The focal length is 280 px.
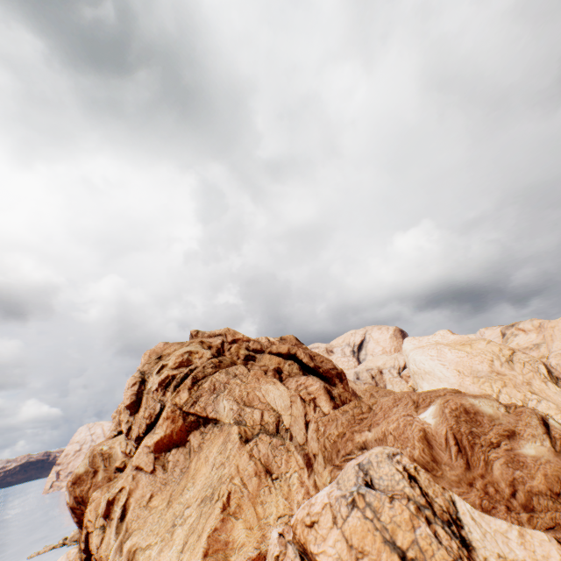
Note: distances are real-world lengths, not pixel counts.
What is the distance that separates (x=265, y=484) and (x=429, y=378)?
21695 millimetres

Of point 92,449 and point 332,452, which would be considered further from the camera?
point 92,449

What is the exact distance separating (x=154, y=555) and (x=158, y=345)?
22.0 meters

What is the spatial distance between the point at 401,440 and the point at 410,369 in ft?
52.4

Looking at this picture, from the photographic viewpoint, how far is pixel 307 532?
62.3ft

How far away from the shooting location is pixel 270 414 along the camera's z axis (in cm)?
2962

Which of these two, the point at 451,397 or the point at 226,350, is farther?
the point at 226,350

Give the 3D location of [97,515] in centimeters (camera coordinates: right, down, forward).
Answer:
(-1723, 2218, 2644)

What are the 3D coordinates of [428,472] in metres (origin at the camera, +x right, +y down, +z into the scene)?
(10.82, 14.09, 20.55)

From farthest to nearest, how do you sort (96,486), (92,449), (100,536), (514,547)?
(92,449) → (96,486) → (100,536) → (514,547)

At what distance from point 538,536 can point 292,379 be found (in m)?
24.4

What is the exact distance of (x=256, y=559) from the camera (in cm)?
2003

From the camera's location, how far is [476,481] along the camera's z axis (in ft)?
63.2

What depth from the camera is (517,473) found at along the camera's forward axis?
62.0 feet

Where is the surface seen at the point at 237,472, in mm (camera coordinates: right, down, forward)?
(-3609, 16334, 23812)

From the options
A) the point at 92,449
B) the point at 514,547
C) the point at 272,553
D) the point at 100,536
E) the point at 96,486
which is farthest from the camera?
the point at 92,449

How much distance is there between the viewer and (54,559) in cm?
6725

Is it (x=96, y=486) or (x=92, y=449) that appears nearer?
(x=96, y=486)

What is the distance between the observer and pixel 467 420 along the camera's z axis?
21516mm

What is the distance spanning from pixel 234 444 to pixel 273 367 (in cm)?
1275

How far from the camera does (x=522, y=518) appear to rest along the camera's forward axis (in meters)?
17.9

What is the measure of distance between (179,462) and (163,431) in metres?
3.18

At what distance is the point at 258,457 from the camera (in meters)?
25.3
